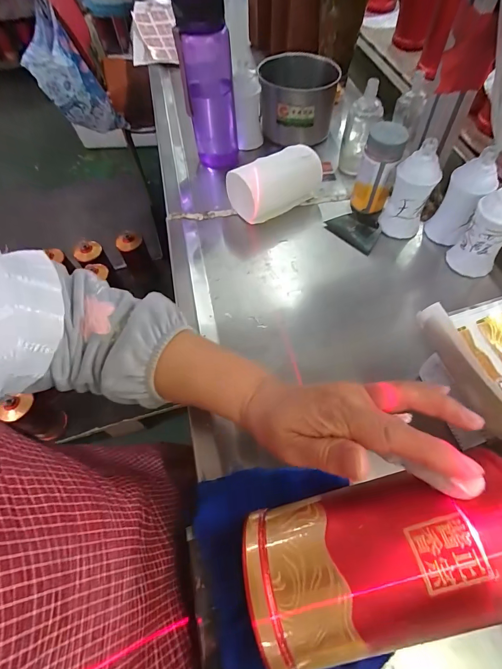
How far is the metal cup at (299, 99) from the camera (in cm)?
59.6
